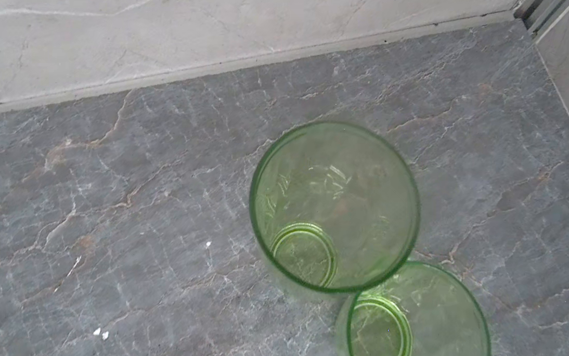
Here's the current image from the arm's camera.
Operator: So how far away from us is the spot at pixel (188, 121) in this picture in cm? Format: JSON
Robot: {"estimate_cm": 34.3}
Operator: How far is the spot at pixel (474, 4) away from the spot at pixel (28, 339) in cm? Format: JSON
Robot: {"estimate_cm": 53.0}
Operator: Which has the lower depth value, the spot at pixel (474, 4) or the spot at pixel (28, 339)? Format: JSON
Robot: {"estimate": "spot at pixel (28, 339)"}
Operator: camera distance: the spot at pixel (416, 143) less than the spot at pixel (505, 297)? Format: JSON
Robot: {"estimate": false}
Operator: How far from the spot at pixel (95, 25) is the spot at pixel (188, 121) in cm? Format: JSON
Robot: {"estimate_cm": 10.5}
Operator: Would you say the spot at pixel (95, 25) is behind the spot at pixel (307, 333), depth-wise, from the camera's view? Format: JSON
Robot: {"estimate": true}
